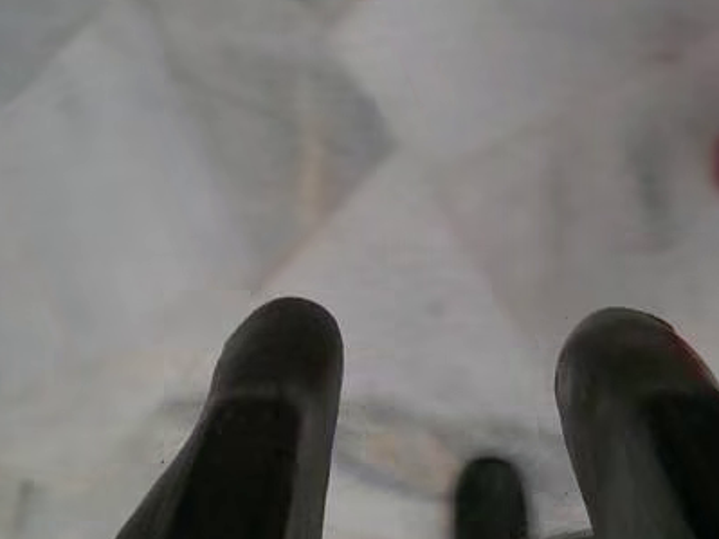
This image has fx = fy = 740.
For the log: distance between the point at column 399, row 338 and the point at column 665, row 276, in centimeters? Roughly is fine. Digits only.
24
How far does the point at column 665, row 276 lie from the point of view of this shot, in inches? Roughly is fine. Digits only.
25
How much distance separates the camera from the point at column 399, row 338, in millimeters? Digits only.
647
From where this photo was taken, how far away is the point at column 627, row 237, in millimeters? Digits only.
637
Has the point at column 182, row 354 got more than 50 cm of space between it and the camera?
yes
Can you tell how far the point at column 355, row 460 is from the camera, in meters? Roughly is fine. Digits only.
0.63
